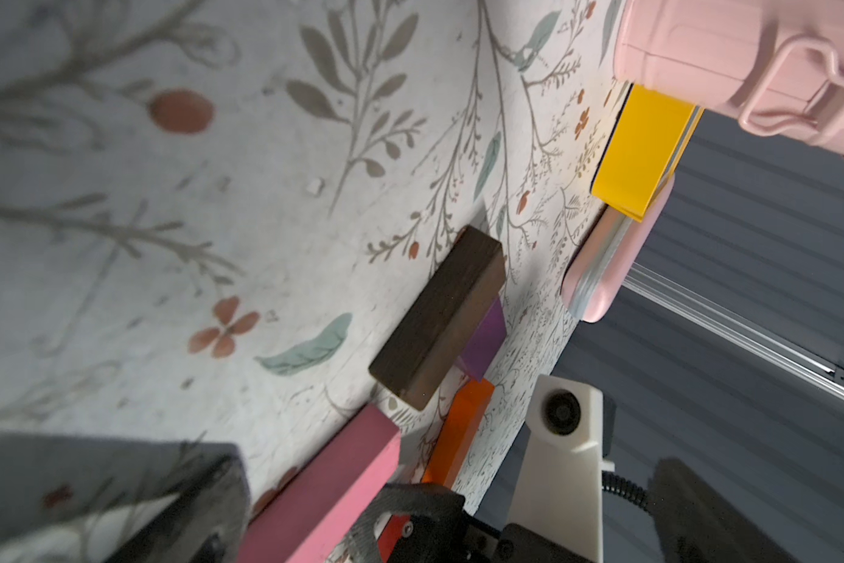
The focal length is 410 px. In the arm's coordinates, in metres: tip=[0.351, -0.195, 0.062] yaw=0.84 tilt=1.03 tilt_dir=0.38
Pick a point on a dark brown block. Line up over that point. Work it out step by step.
Dark brown block: pixel (430, 336)
Spot straight below the gripper: (321, 376)
Error right in the picture ≈ 0.031 m
Error up in the picture ≈ -0.014 m, after correcting for the viewing angle (in raw pixels, the point is above the landing spot)
Picture right, in the arm's axes = (cos(yaw), sin(yaw)) = (cos(0.84), sin(0.84)) = (0.667, 0.745)
Picture up, in the arm's axes = (-sin(yaw), cos(yaw)) = (-0.745, 0.667)
Move = error right * picture right + error up * picture up = 0.031 * (0.667, 0.745) + (-0.014) * (-0.745, 0.667) = (0.031, 0.014) m
New position = tip + move = (0.351, -0.195) + (0.031, 0.014) = (0.382, -0.181) m
Distance to move = sqrt(0.031^2 + 0.014^2) = 0.034 m
Lined up already (within 0.02 m)? 0.034 >= 0.02, so no
